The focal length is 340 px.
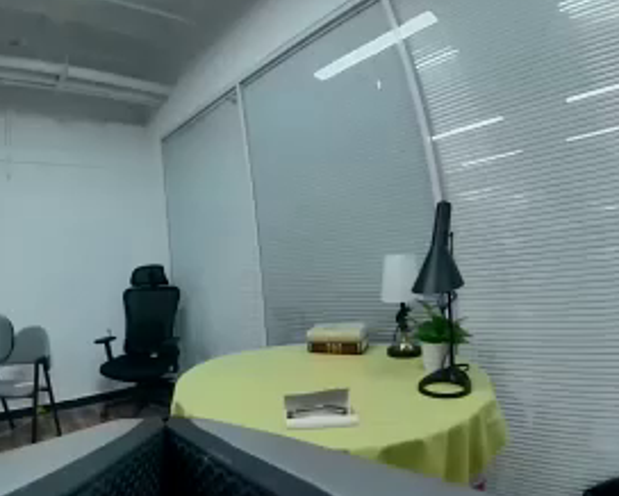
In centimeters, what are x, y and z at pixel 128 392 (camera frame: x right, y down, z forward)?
(-144.9, 127.6, 251.5)

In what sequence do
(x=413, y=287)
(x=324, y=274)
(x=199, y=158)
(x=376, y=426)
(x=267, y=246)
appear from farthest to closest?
1. (x=199, y=158)
2. (x=267, y=246)
3. (x=324, y=274)
4. (x=413, y=287)
5. (x=376, y=426)

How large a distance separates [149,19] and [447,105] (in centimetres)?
261.0

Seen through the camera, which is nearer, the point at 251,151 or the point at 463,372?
the point at 463,372

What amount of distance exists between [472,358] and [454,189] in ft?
2.252

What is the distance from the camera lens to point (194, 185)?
2.628 m

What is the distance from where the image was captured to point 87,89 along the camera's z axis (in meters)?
2.231

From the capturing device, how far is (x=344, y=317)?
185.2 cm

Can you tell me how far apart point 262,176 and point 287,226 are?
0.382 meters

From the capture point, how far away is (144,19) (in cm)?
246.6

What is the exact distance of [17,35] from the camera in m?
1.878

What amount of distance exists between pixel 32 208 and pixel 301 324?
2.223m

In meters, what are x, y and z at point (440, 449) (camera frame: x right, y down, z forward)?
(0.307, 0.421, 0.726)

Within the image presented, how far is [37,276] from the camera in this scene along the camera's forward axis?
6.744 ft

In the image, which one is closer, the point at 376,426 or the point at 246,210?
the point at 376,426

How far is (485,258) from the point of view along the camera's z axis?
1.451m

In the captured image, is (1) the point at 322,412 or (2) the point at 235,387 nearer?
(1) the point at 322,412

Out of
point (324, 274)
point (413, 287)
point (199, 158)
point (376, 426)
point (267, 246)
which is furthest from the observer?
point (199, 158)

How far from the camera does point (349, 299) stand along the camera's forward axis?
6.013ft

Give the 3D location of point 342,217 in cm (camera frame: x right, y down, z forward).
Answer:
(17.2, -15.7, 185.5)

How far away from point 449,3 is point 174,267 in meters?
2.635

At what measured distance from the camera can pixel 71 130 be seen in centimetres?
240.3

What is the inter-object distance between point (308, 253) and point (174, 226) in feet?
4.709
